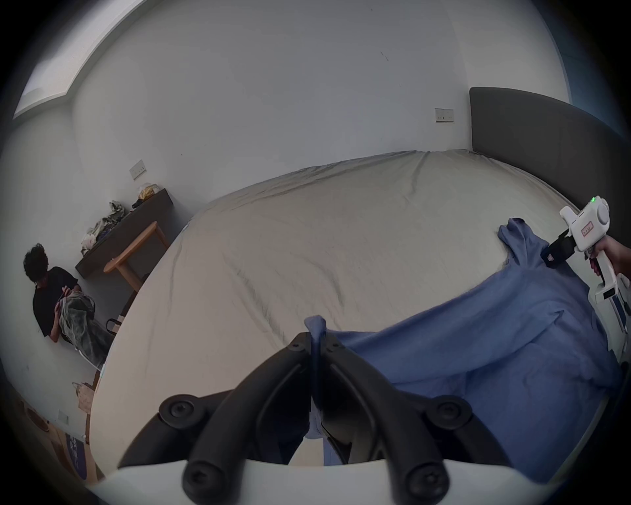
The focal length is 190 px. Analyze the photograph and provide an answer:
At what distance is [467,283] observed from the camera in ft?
0.862

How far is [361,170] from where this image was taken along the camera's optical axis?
825 millimetres

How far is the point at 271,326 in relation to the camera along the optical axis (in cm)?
30.1

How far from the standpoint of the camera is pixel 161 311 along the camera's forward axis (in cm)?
38.8

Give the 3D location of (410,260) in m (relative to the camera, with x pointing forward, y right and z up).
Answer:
(0.342, 0.188, -0.015)

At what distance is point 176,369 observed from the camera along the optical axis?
0.823ft

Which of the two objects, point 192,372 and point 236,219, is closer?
point 192,372

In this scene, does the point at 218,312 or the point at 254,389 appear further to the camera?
the point at 218,312

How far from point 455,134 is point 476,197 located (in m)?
0.924

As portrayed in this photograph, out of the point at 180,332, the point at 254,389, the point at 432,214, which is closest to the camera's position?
the point at 254,389

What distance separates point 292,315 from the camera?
313 millimetres

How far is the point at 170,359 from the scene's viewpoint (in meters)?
0.269

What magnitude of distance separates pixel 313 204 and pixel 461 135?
1.299 meters

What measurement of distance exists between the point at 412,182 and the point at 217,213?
0.906 meters

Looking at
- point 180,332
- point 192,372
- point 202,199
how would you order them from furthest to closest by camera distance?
1. point 202,199
2. point 180,332
3. point 192,372

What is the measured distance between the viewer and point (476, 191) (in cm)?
48.9

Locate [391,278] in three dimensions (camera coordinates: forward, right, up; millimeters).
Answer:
(322, 138, -47)

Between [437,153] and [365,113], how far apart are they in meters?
0.531

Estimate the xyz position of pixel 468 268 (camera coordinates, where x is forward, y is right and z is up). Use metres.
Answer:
(0.285, 0.298, -0.030)

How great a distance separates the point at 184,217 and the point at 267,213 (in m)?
0.955

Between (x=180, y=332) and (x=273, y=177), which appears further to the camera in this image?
(x=273, y=177)

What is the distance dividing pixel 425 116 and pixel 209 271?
1428mm

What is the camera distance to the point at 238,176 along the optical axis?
41.25 inches
